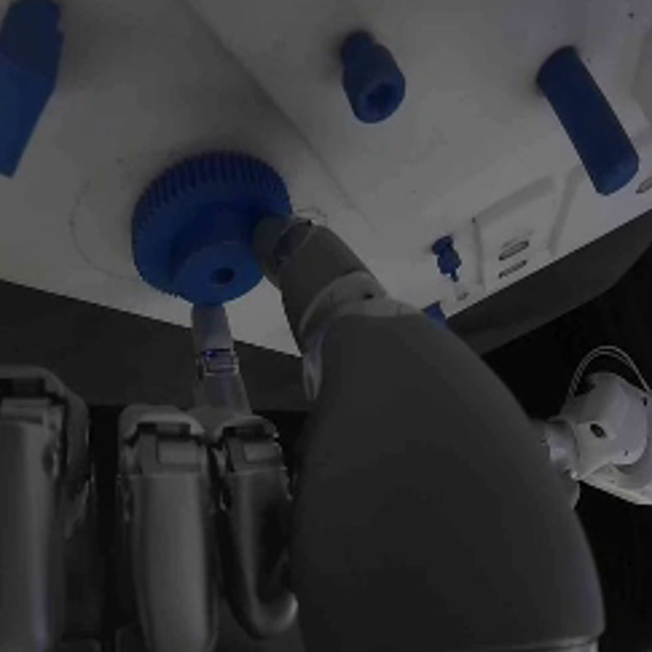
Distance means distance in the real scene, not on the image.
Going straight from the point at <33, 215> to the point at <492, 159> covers 170 millimetres.
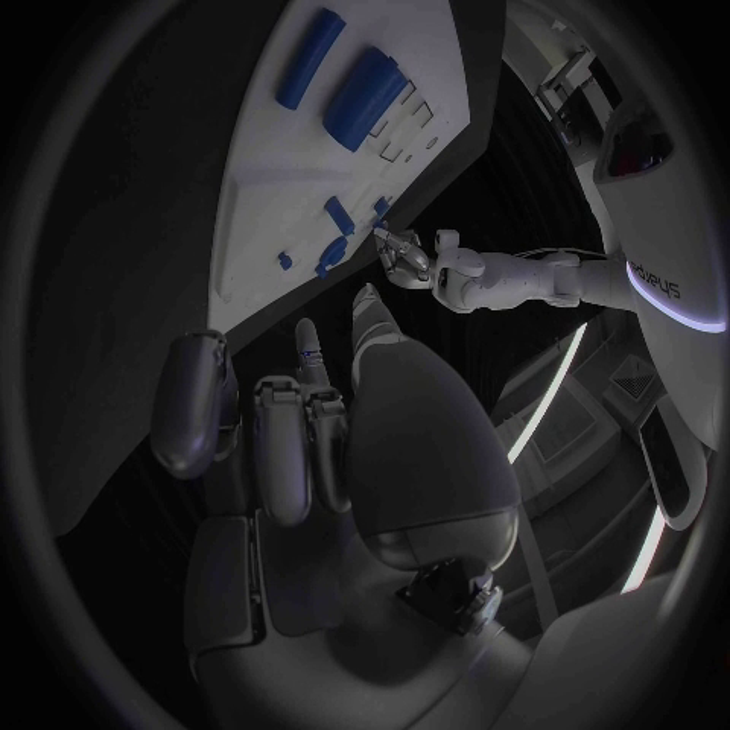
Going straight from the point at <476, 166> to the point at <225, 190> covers 1393 millimetres.
